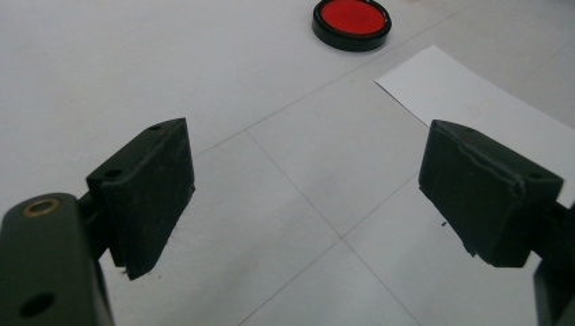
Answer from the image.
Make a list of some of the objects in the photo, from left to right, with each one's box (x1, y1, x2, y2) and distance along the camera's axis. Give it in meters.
1. red ink pad: [312, 0, 392, 52], 0.247 m
2. white paper sheet: [376, 46, 575, 208], 0.232 m

